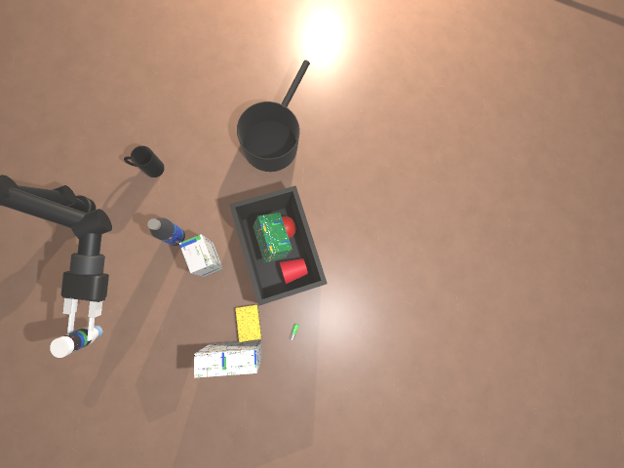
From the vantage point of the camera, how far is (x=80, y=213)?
0.78m

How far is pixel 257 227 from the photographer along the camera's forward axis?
1.01 metres

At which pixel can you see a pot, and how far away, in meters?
[271,131], 1.191 meters

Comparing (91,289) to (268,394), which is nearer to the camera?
(91,289)

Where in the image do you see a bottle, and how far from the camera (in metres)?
[73, 341], 0.751 metres

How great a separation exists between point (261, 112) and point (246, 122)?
63 millimetres

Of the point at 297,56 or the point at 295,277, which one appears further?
the point at 297,56

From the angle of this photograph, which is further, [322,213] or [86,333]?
[322,213]

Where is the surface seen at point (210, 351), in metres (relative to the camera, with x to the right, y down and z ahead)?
(-0.269, 0.310, 0.888)

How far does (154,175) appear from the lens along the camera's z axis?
1.11 m

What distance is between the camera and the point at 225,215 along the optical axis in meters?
1.13

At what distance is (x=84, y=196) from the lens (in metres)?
1.07

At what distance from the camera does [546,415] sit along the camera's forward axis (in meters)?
1.09

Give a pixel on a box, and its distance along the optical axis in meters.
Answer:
(201, 255), 0.939 meters

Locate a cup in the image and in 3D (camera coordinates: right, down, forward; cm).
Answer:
(293, 269), at (-5.6, 11.0, 104.2)

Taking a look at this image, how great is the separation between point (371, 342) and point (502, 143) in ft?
2.89

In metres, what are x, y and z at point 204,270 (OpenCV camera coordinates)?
(-0.314, 0.106, 0.978)

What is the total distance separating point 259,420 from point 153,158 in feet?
2.85

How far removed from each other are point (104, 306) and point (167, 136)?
0.59 m

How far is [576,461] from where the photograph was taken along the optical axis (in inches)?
42.20

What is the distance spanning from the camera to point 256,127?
118.9cm
